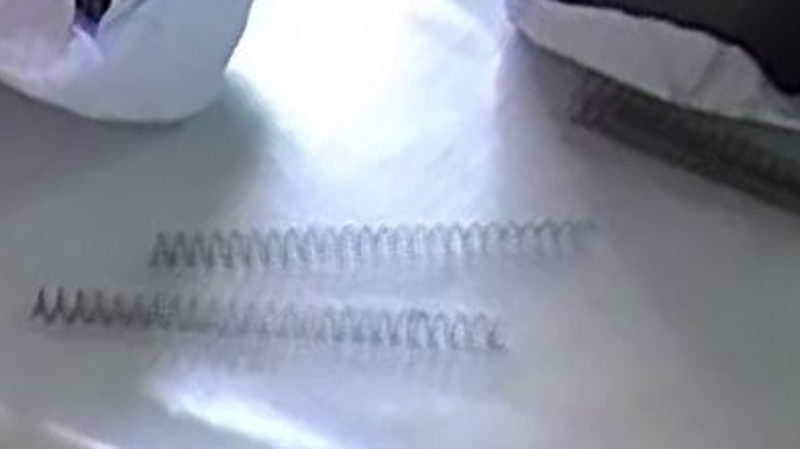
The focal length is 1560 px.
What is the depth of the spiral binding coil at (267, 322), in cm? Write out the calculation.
Endpoints: (33, 304), (498, 334)
Real size ≈ 15.3 cm
Size in the image = √((498 − 33)² + (334 − 304)²) = 466 px
Depth = focal length × real size ÷ size in the image = 1560 × 15.3 ÷ 466 = 51.2 cm
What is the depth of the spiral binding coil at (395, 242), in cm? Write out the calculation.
Endpoints: (151, 253), (587, 233)
Real size ≈ 14.7 cm
Size in the image = √((587 − 151)² + (253 − 233)²) = 436 px
Depth = focal length × real size ÷ size in the image = 1560 × 14.7 ÷ 436 = 52.6 cm
